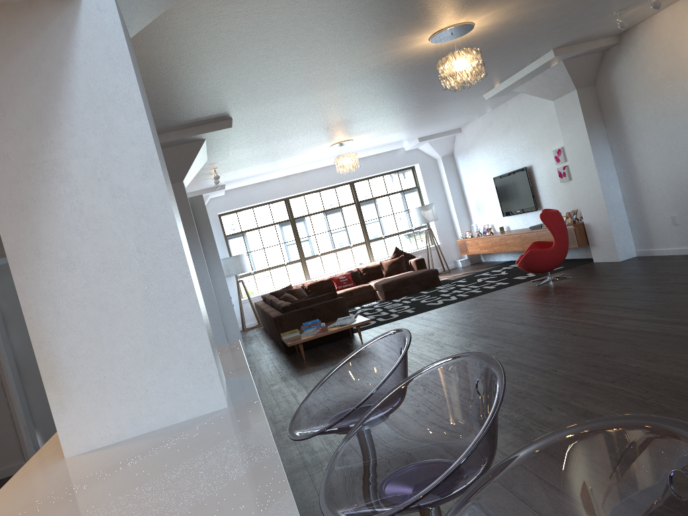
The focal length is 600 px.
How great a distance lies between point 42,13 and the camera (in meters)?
2.18

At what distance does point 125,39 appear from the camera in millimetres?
2268

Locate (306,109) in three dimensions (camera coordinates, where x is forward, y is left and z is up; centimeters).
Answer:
(728, 46, 181)

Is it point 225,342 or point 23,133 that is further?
point 225,342

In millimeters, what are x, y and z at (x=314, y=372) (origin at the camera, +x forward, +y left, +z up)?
(6625, 325, -1274)

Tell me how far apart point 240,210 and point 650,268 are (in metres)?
8.51

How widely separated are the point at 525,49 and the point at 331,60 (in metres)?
2.90

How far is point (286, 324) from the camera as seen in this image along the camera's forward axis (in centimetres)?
823

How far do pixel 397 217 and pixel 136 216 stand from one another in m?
12.0

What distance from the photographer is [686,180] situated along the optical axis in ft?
24.3

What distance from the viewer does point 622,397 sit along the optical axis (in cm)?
360

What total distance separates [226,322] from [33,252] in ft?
19.5

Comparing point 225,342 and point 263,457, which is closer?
point 263,457

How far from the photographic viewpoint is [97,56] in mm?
2211

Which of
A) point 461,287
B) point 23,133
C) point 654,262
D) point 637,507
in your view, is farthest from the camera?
point 461,287

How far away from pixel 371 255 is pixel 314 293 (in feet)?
17.1

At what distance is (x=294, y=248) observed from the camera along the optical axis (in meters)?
13.5

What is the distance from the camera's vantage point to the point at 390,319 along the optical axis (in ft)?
29.1

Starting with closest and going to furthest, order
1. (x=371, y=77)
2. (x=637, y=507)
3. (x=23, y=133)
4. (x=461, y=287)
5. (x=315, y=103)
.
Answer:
(x=637, y=507), (x=23, y=133), (x=371, y=77), (x=315, y=103), (x=461, y=287)

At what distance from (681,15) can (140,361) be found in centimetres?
727

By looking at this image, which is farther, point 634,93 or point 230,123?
point 634,93

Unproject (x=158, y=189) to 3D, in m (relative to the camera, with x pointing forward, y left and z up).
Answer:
(2.25, 0.70, 0.26)

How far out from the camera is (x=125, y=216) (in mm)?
2221
